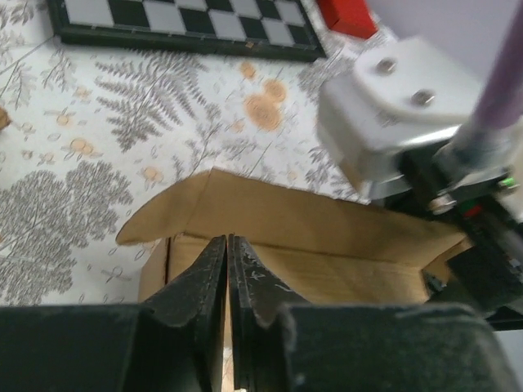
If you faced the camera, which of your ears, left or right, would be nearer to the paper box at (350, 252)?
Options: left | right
left
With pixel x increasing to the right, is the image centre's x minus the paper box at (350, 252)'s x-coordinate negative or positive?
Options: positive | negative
negative
